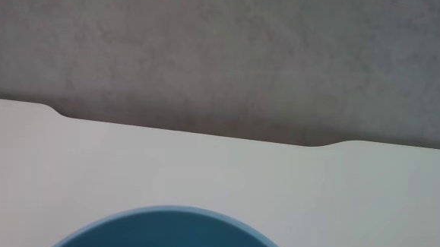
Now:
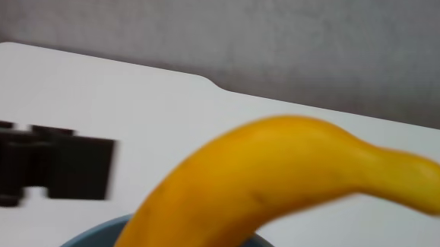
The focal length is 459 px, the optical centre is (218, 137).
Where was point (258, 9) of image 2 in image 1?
[86, 37]
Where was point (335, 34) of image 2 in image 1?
[159, 58]
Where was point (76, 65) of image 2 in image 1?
out of view
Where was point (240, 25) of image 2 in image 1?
[72, 53]
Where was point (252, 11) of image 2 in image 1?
[81, 39]
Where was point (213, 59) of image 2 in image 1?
[52, 87]
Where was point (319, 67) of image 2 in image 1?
[151, 89]
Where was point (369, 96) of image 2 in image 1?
[199, 113]
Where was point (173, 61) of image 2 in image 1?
[14, 91]
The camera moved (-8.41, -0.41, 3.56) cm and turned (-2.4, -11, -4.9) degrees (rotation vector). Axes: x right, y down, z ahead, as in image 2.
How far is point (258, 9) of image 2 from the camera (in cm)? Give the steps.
Match in image 1: (86, 37)
Lens distortion: small
Without the rotation = (86, 37) rotated by (2.4, 11, 4.9) degrees = (186, 13)
Parallax in x = 186 − 258 = -72 px
Pixels from centre = 186 − 218 = -32 px
Depth = (focal length × move right − pixels from centre × move ahead) / parallax = (459 × (-8.41) − (-32) × 3.56) / (-72) = (-3860.19 − (-113.92)) / (-72) = -3746.27 / (-72) = 52.0 cm
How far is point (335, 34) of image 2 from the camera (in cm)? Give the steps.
Match in image 1: (159, 58)
Lens distortion: small
Without the rotation = (159, 58) rotated by (2.4, 11, 4.9) degrees = (255, 37)
Parallax in x = 255 − 335 = -80 px
Pixels from centre = 255 − 218 = 37 px
Depth = (focal length × move right − pixels from centre × move ahead) / parallax = (459 × (-8.41) − 37 × 3.56) / (-80) = (-3860.19 − 131.72) / (-80) = -3991.91 / (-80) = 49.9 cm
